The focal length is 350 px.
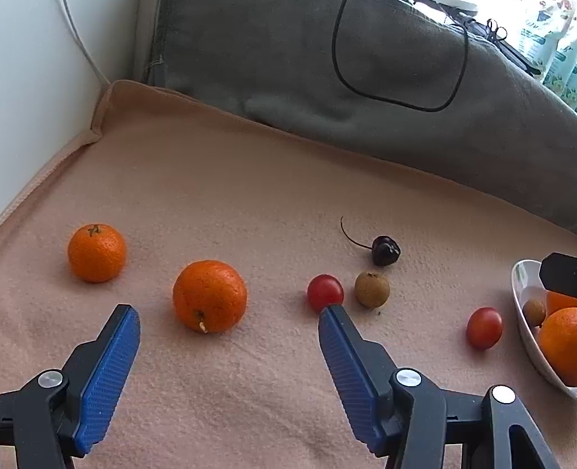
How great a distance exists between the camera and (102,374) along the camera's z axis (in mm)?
76

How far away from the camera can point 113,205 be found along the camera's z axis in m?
0.236

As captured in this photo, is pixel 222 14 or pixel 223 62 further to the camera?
pixel 223 62

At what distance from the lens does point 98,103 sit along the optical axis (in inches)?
11.29

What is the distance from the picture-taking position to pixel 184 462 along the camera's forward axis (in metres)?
0.129

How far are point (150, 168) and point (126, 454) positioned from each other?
0.755 feet

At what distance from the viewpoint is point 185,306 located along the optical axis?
175 mm

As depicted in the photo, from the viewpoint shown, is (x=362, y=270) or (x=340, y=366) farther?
(x=362, y=270)

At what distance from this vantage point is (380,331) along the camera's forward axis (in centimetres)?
22.9

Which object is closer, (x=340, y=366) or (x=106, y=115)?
(x=340, y=366)

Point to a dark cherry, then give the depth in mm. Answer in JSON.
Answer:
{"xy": [384, 250], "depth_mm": 272}

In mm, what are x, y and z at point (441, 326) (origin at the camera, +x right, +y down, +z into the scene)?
(122, 72, 247)

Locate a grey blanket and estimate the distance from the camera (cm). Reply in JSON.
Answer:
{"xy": [349, 61], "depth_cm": 32.0}

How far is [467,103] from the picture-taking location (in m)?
0.340

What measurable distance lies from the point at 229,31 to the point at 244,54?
31 millimetres

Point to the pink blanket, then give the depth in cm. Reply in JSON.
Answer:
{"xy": [180, 410], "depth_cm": 14.9}

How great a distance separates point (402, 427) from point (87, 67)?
0.328m

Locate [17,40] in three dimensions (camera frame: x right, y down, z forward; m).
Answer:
(-0.160, -0.119, 0.137)

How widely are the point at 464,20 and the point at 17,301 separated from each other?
0.689 m

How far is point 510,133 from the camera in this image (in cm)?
35.8

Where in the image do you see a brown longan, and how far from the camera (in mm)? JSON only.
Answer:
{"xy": [372, 289], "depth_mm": 235}
